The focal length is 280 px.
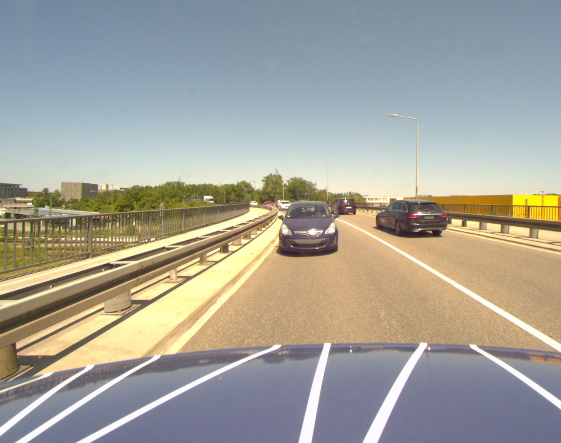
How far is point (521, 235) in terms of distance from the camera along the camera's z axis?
366 inches

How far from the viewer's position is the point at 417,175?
23082 millimetres

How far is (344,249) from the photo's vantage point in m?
8.89

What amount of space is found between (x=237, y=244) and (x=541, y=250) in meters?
8.74

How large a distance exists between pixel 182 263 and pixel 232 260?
8.75 ft

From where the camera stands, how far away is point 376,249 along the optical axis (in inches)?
335

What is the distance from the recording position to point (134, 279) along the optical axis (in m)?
3.80

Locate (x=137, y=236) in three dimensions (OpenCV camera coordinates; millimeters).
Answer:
(-3964, 390, 9009)

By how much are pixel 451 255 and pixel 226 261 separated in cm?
604

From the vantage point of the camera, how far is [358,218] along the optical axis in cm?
2097

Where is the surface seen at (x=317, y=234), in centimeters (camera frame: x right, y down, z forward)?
(105, 35, 758)

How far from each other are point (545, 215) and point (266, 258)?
1158 centimetres

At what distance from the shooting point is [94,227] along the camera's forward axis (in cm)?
737

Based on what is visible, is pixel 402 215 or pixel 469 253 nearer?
pixel 469 253

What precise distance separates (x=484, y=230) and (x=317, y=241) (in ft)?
26.5

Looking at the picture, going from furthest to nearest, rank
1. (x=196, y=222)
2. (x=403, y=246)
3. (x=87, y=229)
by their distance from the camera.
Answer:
(x=196, y=222) > (x=403, y=246) > (x=87, y=229)

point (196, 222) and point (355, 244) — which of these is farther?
point (196, 222)

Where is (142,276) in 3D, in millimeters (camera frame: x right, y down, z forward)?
(-1662, 668, 3937)

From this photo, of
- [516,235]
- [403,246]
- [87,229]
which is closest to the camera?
[87,229]

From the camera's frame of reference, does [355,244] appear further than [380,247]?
Yes

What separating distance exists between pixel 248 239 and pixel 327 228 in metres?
3.37

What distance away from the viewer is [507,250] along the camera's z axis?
7.32 meters

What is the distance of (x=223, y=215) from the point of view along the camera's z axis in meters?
17.6
